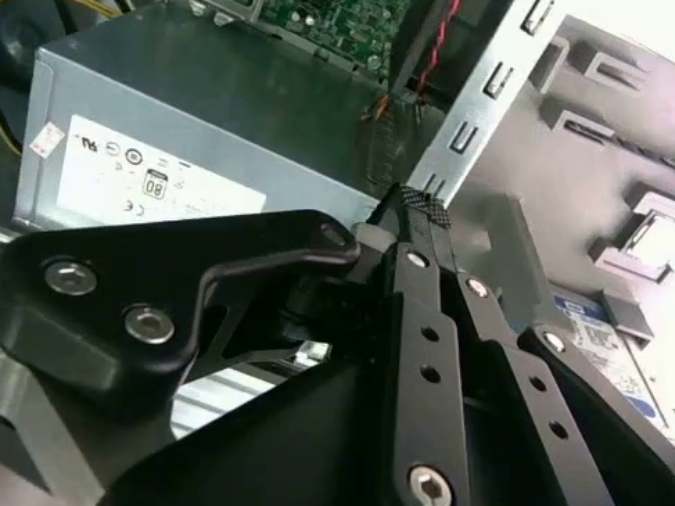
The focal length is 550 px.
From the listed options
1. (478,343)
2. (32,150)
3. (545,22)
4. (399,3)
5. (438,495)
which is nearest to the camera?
(438,495)

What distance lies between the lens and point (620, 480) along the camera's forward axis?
0.096 meters

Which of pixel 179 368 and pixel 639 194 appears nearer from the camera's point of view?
pixel 179 368

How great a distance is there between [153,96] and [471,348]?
15.6 cm

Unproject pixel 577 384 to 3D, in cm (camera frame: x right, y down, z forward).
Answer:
(4.8, 2.7, 10.8)

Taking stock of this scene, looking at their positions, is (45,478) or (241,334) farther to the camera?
(241,334)

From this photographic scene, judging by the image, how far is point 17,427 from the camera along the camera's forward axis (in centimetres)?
8.0

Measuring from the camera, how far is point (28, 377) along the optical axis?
75 millimetres

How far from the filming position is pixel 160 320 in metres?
0.077

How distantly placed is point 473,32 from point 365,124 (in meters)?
0.101

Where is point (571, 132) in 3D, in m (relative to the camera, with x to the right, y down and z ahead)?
(0.141, -0.073, 0.321)

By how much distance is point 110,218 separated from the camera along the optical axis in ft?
0.771

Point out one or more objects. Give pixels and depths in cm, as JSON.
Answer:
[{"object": "disk", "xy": [616, 362], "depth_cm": 34.7}]

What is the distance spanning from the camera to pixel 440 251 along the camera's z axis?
0.462ft

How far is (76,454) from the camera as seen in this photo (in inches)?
2.68

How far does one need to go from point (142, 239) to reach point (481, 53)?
128mm

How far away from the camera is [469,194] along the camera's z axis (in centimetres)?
37.7
